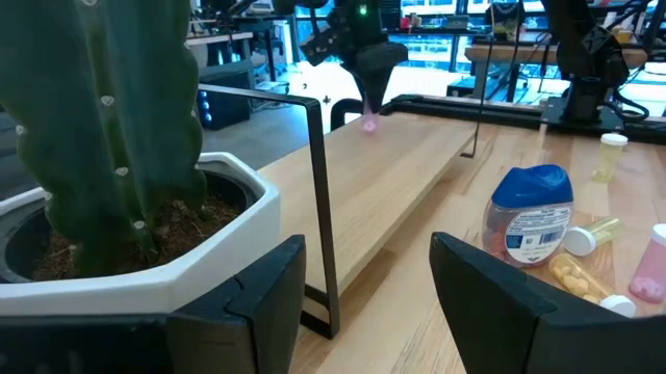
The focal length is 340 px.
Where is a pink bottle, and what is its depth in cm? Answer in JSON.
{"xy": [648, 282], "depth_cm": 27.5}
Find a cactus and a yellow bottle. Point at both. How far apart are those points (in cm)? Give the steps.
Cactus: at (98, 65), depth ≈ 11.1 cm
Yellow bottle: at (614, 141), depth ≈ 42.2 cm
Offset across the image ≈ 43.2 cm
Depth offset = 42.2 − 11.1 = 31.1 cm
Distance = √(offset across the image² + depth offset²) = √(43.2² + 31.1²) = 53.2 cm
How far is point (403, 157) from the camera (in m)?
0.442
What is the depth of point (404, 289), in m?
0.300
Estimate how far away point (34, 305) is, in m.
0.112
